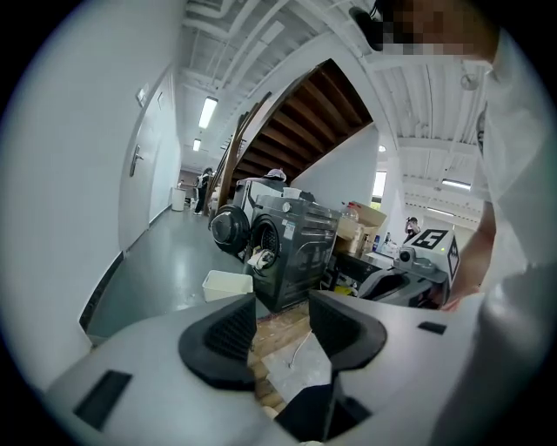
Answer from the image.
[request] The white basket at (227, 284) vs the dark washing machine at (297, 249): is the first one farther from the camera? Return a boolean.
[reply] true
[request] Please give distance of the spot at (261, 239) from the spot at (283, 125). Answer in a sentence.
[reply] My estimate is 164 cm.
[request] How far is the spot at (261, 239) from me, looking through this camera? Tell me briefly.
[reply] Around 119 cm.
